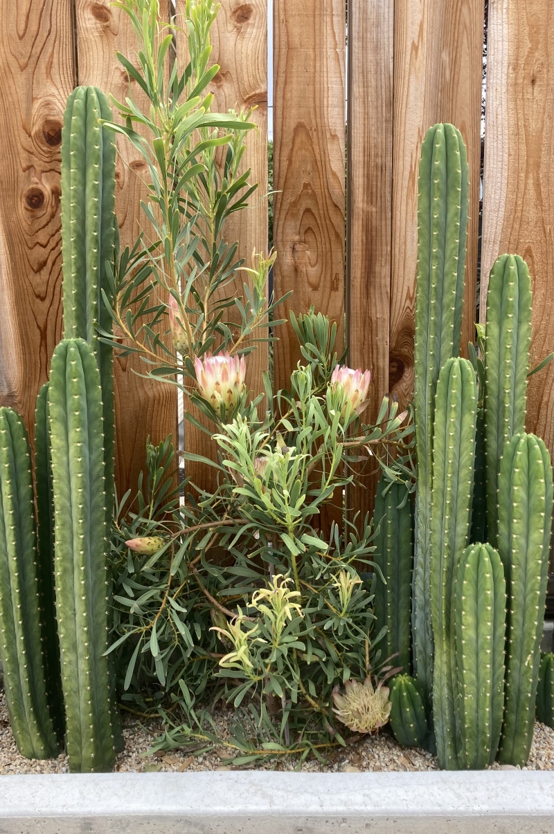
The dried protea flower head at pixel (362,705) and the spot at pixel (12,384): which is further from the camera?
The spot at pixel (12,384)
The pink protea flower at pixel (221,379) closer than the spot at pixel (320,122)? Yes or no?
Yes
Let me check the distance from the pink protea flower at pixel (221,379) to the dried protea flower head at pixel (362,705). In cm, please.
Roughly 62 cm
